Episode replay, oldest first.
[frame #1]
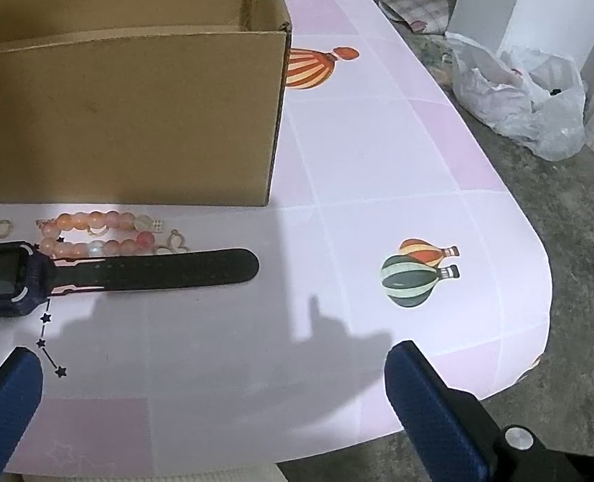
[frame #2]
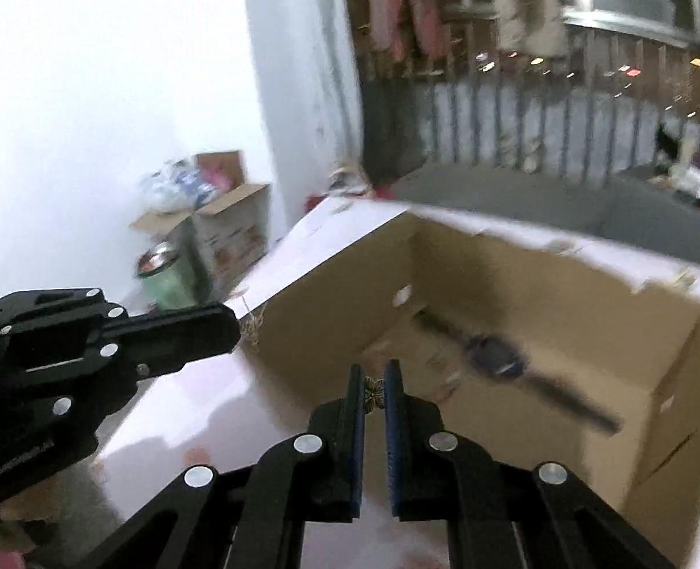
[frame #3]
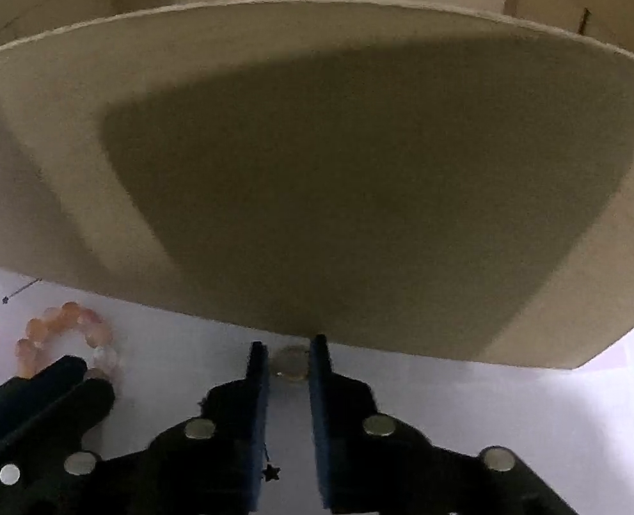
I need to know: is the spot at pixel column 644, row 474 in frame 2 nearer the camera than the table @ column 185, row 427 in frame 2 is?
yes
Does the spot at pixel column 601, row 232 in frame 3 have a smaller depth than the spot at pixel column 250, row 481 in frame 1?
yes
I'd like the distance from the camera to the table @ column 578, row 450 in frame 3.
0.104 m
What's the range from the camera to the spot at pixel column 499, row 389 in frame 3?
0.120 m
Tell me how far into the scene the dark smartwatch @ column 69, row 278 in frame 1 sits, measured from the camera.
0.195 m
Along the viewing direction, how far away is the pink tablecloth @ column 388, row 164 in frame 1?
0.275 m
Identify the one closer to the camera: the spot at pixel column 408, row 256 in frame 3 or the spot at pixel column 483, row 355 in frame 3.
the spot at pixel column 408, row 256 in frame 3
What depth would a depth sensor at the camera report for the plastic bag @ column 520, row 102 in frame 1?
1.041 m
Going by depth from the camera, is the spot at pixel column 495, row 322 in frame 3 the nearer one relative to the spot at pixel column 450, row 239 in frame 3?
no
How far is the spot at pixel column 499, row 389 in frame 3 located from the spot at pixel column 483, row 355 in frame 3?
0.016 m
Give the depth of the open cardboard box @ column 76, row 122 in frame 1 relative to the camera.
0.170 m
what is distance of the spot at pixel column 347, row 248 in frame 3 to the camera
0.080 m
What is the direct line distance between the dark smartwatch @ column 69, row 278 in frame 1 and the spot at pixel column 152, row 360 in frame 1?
0.062 m
